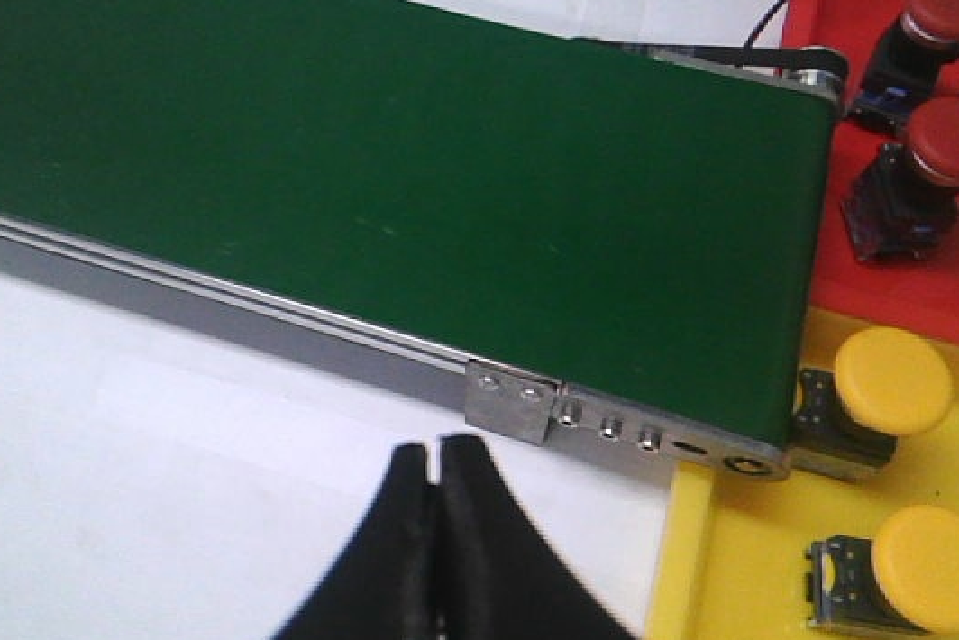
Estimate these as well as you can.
For the shortest reach from an image edge to the yellow button near x=934, y=563, should the arm enter from the left or right edge? right
Which edge of the yellow button near x=934, y=563, left or right as the camera sees it, should a person grab to hold it at the end nearest the gripper? left
If arms enter from the left and right edges of the photo and the nearer arm always does the grasp, should the right arm take the red plastic tray near x=947, y=296? yes
